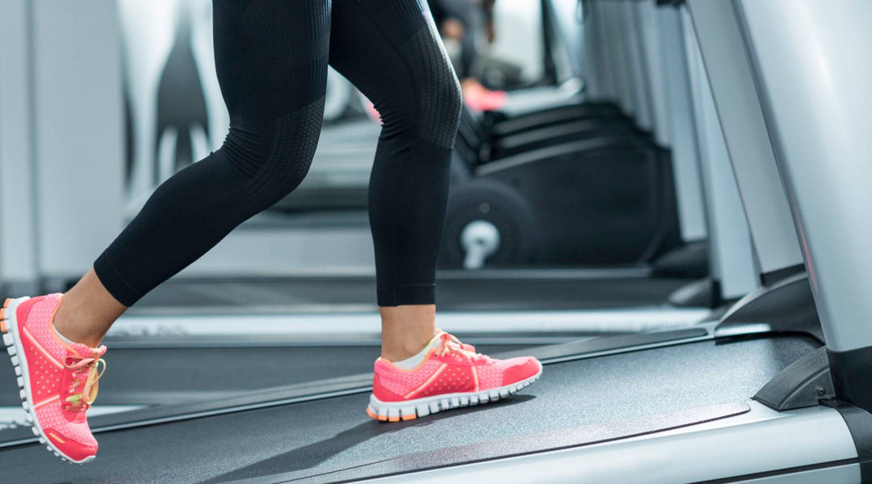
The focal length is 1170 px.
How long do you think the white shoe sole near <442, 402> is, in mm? Best guess, 268 mm.
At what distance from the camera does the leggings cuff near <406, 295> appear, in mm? Roughly 1720 mm from the viewpoint.
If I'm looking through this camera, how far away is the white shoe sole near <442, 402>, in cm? Approximately 178.0 cm.
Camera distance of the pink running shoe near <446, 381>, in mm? About 1766 mm from the camera.
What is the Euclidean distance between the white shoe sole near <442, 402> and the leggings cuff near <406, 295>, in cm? 18.2 cm or so.
